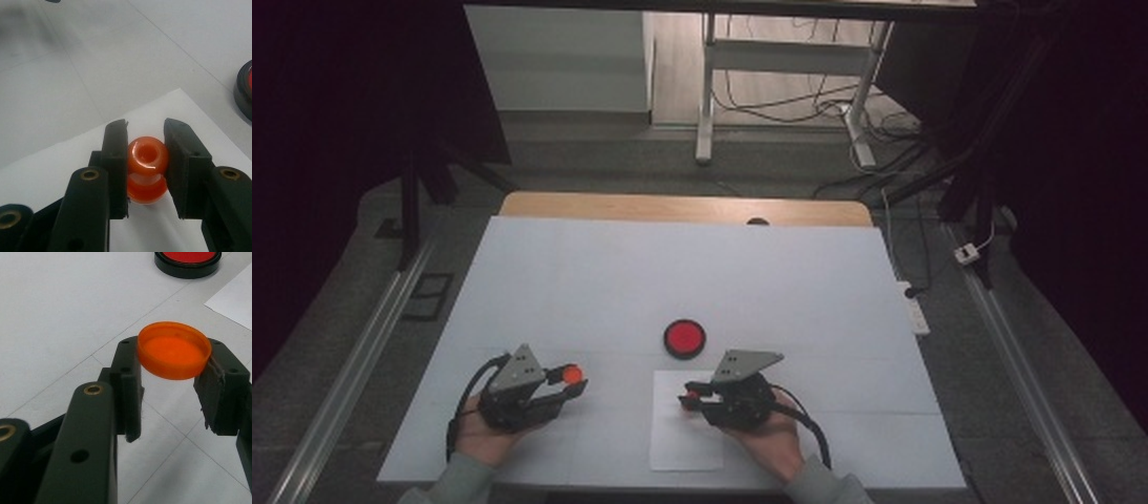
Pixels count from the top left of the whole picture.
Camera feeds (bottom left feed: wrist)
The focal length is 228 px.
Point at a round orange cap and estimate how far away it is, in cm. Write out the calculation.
Position in the image: (172, 352)
Endpoints: (137, 350), (211, 350)
Apparent span = 211 − 137 = 74 px
Physical span ≈ 3.1 cm
Depth = focal length × physical span / apparent span = 228 × 3.1 / 74 = 9.6 cm
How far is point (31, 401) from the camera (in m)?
0.149
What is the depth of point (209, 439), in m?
0.138
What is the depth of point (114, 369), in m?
0.082
